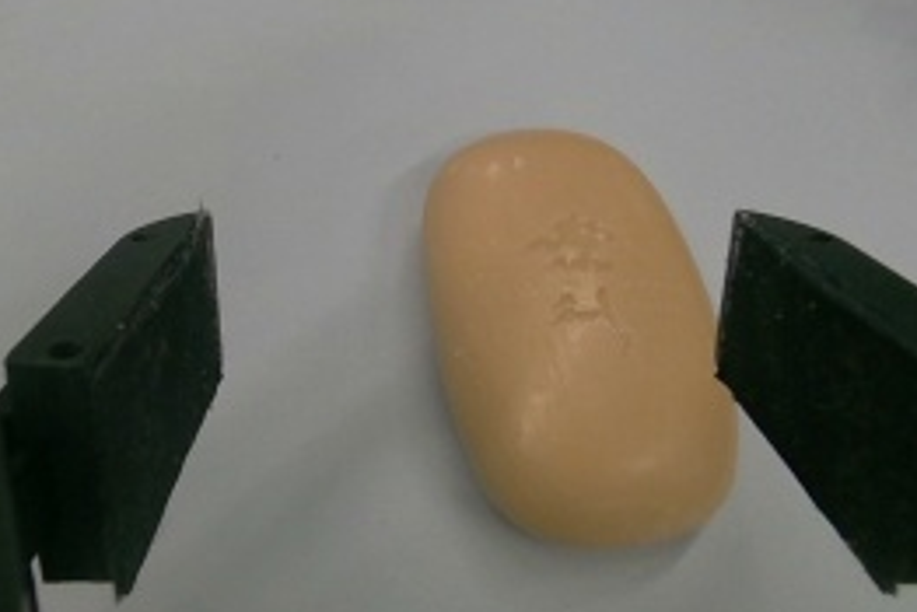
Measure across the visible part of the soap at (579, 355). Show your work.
Physical span ≈ 8.9 cm
Endpoints: (527, 130), (623, 546)
Span in pixels = √((623 − 527)² + (546 − 130)²) = 427 px
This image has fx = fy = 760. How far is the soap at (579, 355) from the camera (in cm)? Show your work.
Depth = focal length × physical span ÷ span in pixels = 760 × 8.9 ÷ 427 = 15.8 cm
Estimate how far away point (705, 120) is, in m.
0.208
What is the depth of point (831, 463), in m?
0.079
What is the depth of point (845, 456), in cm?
7.7
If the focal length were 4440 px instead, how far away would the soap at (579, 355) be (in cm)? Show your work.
Depth = focal length × physical span ÷ span in pixels = 4440 × 8.9 ÷ 427 = 92.5 cm
